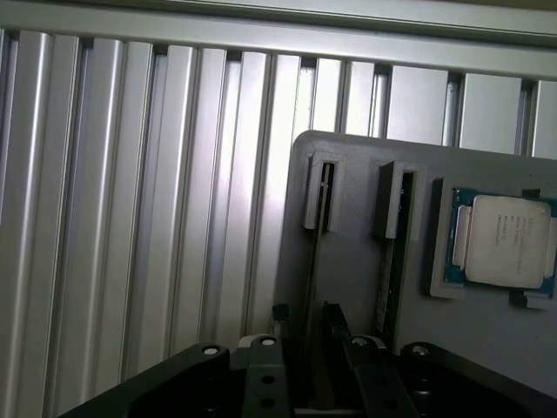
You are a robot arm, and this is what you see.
1. What's the depth of the processor chip at x=504, y=241 in this frame? A rough figure will do.
The z-distance from the camera to the processor chip at x=504, y=241 is 6 in.
2. For this image, determine the depth of the ram at x=312, y=279. A rough figure will do.
The range from the camera to the ram at x=312, y=279 is 6 in.
3. How long would a straight line from the gray holder at x=348, y=245 to the processor chip at x=504, y=241 be? A rough figure will do.
From the gray holder at x=348, y=245 to the processor chip at x=504, y=241 it is 3 in.
4. dist point x=509, y=53 to the ram at x=312, y=279? A rough figure will do.
Measured in 3D, the distance from point x=509, y=53 to the ram at x=312, y=279 is 6 in.
5. What depth does the camera see the gray holder at x=348, y=245 at? A rough figure will do.
Relative to the camera, the gray holder at x=348, y=245 sits at a depth of 7 in.
6. I'd like to know the distance between point x=146, y=347 and point x=282, y=363. A rough figure will do.
The 3D distance between point x=146, y=347 and point x=282, y=363 comes to 5 in.
7. how far away is point x=146, y=347 from the camera in this shot
A rough figure will do.
The depth of point x=146, y=347 is 7 in.
